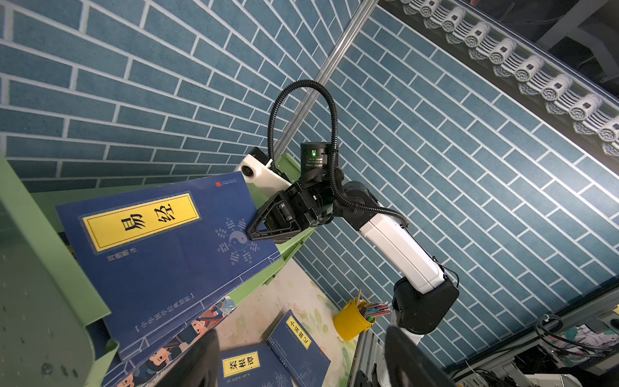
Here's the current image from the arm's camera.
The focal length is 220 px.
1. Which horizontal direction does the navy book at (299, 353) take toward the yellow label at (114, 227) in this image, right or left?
Left.
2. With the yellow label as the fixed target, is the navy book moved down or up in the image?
Up.
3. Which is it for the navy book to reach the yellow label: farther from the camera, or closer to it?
Closer.
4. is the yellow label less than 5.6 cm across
Yes.
